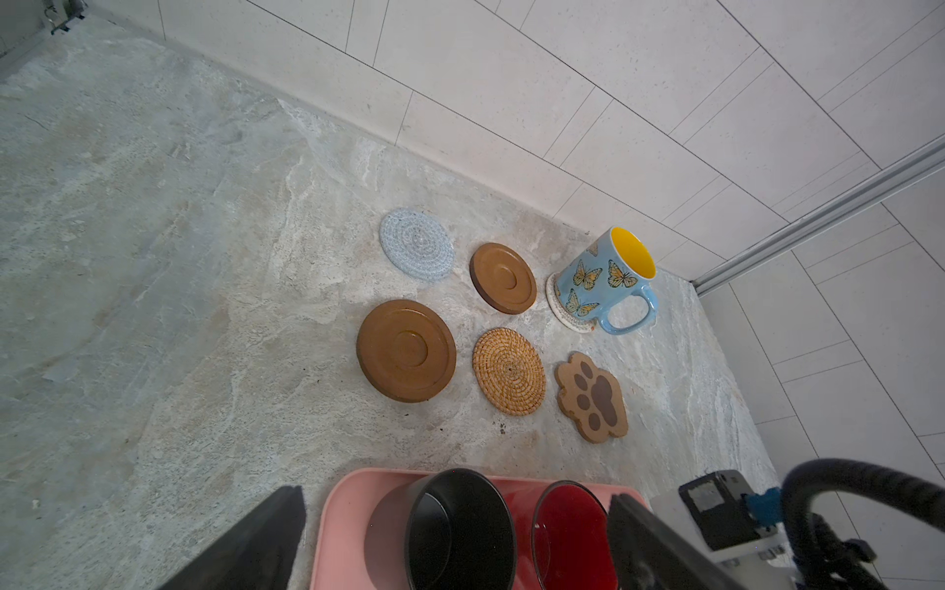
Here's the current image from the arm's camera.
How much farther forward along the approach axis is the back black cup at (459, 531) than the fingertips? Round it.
5 inches
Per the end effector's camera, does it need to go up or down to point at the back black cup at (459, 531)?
Down
